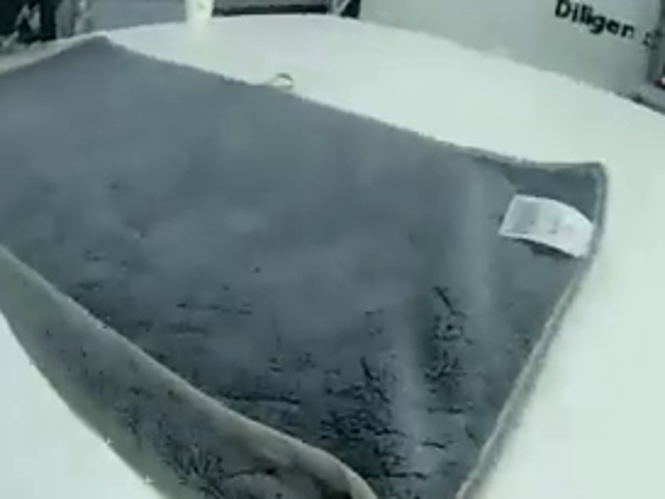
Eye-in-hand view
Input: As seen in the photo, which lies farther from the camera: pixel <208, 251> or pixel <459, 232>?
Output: pixel <459, 232>
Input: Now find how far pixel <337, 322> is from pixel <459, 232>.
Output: ~10 cm
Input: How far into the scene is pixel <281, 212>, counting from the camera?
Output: ~27 cm
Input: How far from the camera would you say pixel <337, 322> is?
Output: ~20 cm
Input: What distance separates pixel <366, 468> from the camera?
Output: ~14 cm
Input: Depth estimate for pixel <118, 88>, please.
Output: ~48 cm
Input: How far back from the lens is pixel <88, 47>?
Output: ~64 cm
